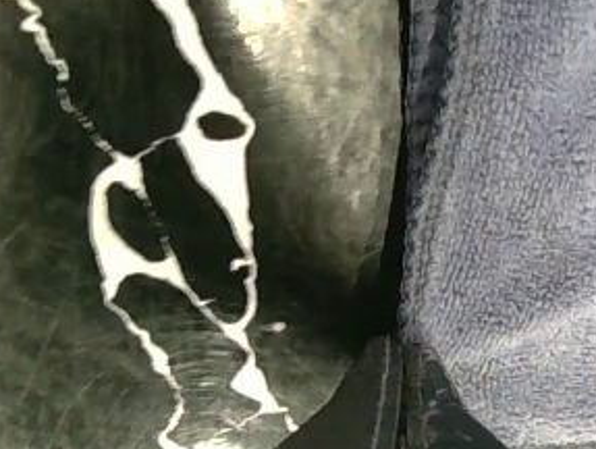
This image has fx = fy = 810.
Depth of the spot at pixel (187, 317) from the viewer in millimeters?
137 millimeters.

Could you work out the distance between the spot at pixel (271, 327) and the spot at pixel (187, 317) in millimeters?
14 millimeters.

Work out how far the spot at pixel (511, 28) is from the camera's viewpoint. (in millimeters)
125 millimeters.

